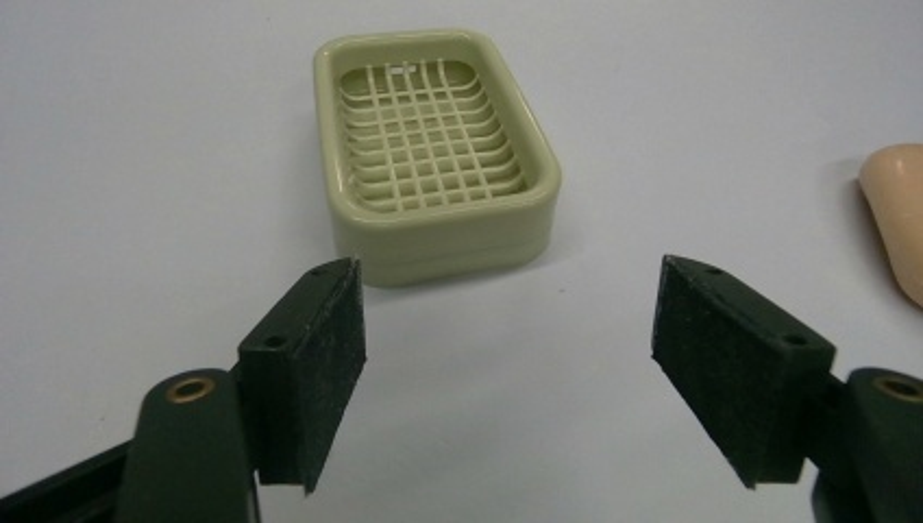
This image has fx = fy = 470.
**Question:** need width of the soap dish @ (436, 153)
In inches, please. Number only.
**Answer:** 3.3

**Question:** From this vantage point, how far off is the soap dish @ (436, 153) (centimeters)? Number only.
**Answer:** 20.3

